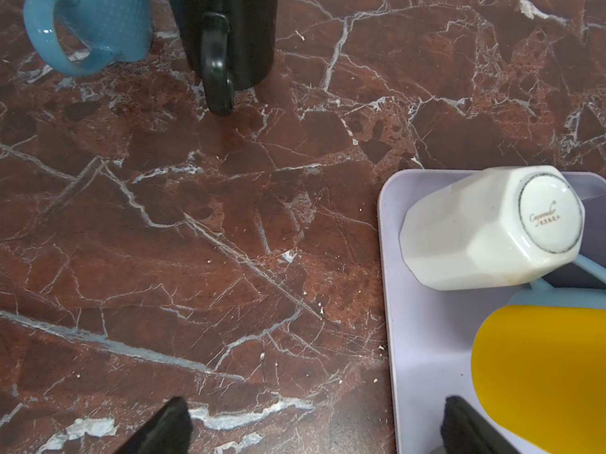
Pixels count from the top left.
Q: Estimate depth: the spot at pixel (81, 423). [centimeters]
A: 22.1 centimeters
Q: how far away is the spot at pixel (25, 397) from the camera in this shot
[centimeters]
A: 22.0 centimeters
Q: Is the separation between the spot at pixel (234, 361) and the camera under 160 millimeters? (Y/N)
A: N
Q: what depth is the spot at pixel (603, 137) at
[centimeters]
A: 34.0 centimeters
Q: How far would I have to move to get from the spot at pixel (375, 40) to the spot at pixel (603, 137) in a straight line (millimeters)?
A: 284 millimeters
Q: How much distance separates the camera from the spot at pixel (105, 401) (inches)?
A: 8.9 inches
